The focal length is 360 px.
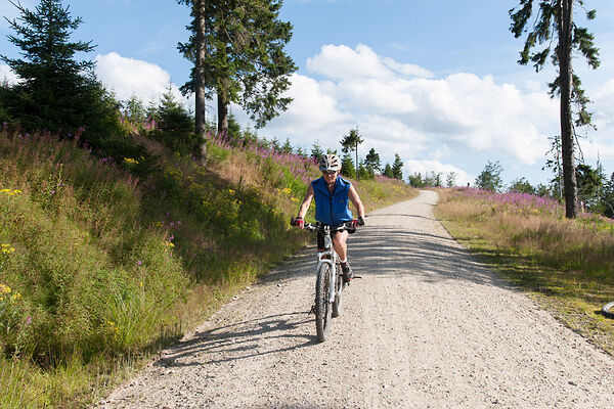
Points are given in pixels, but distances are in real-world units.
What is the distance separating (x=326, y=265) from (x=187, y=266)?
10.1 ft

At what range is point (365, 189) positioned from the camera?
34.0m

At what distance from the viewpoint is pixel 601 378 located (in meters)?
3.54

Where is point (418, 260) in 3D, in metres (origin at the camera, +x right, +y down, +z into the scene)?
(2.74, 1.38, 8.78)

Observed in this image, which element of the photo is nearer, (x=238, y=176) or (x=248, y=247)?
(x=248, y=247)

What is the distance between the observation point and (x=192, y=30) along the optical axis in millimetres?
16844

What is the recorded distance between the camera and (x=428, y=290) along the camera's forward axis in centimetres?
641

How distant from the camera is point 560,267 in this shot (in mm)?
8281

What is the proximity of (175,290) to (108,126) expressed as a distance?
5.74m

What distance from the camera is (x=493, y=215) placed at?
17078 millimetres

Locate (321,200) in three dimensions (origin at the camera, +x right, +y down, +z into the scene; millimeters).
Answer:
(209, -51, 5016)

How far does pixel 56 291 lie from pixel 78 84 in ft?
17.4

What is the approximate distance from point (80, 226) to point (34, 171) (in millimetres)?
1222

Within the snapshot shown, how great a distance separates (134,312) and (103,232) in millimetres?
1842

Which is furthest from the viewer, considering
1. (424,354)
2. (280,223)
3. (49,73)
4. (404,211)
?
(404,211)

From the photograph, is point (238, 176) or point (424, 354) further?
point (238, 176)

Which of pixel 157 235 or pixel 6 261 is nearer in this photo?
pixel 6 261

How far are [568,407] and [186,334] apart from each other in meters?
4.24

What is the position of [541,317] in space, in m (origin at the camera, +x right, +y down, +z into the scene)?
(3.46, 1.67, 5.25)

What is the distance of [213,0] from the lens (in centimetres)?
1223

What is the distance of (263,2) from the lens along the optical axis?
555 inches

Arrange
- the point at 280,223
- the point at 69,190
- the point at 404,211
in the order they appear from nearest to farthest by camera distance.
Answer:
the point at 69,190 → the point at 280,223 → the point at 404,211

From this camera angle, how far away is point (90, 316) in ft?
14.0
